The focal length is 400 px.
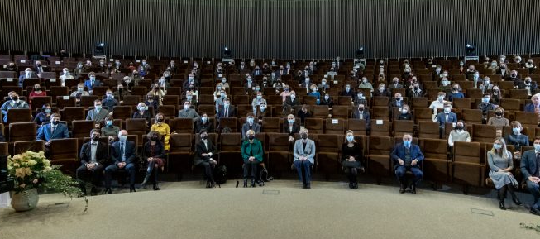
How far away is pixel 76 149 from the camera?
20.5ft

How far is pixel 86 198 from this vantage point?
15.9 feet

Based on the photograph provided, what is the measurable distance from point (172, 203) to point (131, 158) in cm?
134

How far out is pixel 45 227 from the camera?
4.17 m

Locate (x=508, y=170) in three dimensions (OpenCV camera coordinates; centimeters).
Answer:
(309, 66, 510)

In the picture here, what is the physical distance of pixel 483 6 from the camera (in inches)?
538

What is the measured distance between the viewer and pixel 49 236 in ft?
12.8

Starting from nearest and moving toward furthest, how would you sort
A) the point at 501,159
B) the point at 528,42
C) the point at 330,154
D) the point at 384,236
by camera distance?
the point at 384,236
the point at 501,159
the point at 330,154
the point at 528,42

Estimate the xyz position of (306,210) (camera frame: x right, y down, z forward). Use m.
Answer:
(0.43, 1.05, 4.70)

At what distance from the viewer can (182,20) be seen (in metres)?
15.8

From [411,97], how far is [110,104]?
21.8 ft

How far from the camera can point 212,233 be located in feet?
13.0

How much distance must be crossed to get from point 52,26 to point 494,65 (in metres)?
14.2

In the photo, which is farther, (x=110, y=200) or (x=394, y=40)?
(x=394, y=40)

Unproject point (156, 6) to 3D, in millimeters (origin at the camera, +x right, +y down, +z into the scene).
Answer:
(-4369, -4391, 15493)

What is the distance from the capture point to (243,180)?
6.59m

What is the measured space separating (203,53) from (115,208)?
471 inches

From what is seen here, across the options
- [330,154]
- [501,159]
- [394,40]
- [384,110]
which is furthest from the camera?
[394,40]

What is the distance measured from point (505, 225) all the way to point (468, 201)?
108 centimetres

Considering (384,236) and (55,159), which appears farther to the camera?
(55,159)

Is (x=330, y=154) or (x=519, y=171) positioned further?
(x=330, y=154)

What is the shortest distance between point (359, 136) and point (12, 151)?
523 cm

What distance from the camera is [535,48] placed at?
42.6 ft
